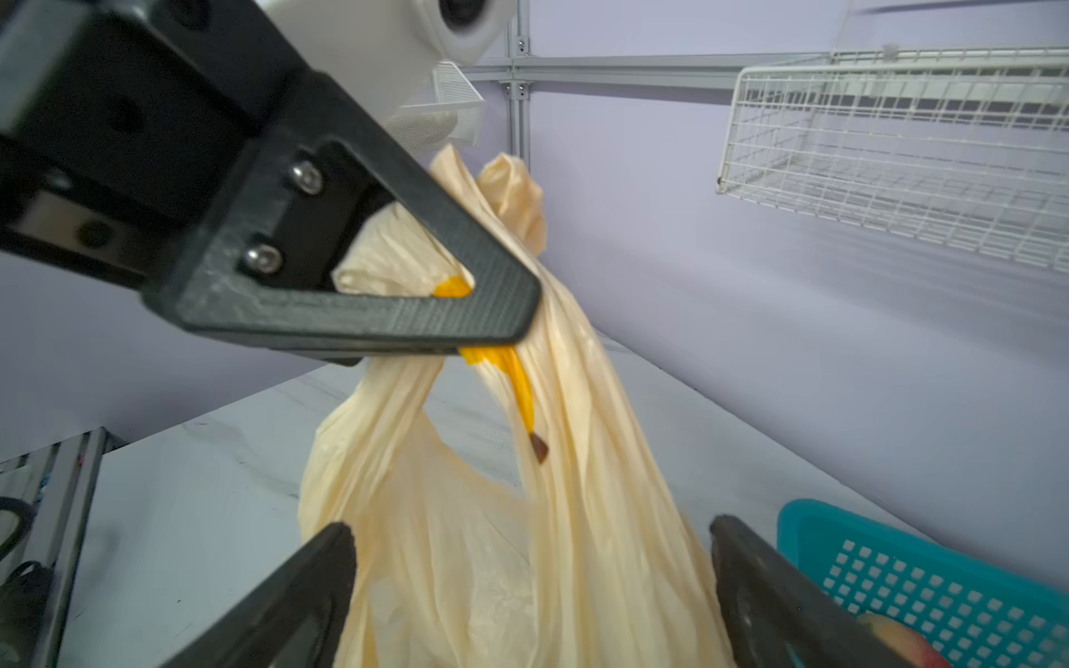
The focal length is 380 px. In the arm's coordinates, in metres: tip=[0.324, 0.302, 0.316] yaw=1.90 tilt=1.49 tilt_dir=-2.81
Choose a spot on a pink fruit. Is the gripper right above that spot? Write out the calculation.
Pink fruit: at (900, 636)
Going straight down, the gripper lands at: (523, 537)
Offset right in the image ≈ 0.275 m
Offset up in the image ≈ 0.067 m (measured in the arm's xy plane; from this camera angle, the point appears below the landing spot)
Image right, in the arm's axes = (cos(yaw), sin(yaw)) = (cos(1.90), sin(1.90)) = (-0.323, 0.946)
Image up, in the arm's axes = (-sin(yaw), cos(yaw)) = (-0.946, -0.323)
Move = offset right × image right + offset up × image up = 0.275 × (-0.323, 0.946) + 0.067 × (-0.946, -0.323) = (-0.152, 0.239) m
Goal = tip + move = (0.324, 0.302) + (-0.152, 0.239) = (0.172, 0.541) m
Length of the move = √((-0.152)² + 0.239²) = 0.283 m
Lined up (within 0.02 m)? 0.283 ≥ 0.02, so no
